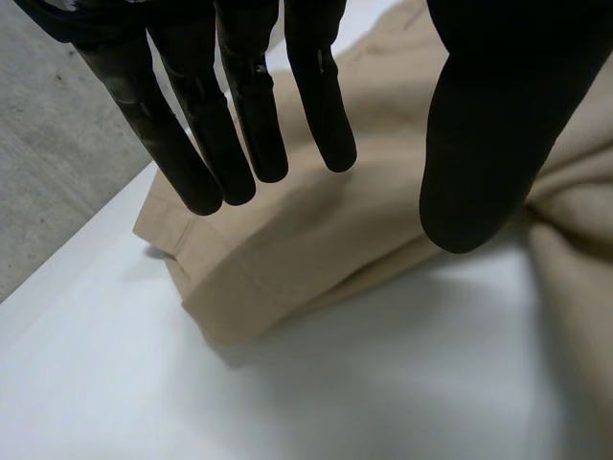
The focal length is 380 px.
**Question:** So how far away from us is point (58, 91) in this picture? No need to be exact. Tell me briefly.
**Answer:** 19 in.

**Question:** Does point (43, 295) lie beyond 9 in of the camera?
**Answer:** Yes

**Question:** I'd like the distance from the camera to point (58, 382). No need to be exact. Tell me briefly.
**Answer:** Somewhere near 9 in.

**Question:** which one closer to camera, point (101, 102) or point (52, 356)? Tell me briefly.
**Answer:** Point (52, 356) is the nearer one.

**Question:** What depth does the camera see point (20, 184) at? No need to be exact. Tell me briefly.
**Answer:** I'd estimate 18 in.

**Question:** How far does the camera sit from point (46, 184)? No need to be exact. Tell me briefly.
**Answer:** The camera is 19 in from point (46, 184).

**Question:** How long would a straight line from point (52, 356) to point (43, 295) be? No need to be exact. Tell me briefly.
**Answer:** Around 5 in.

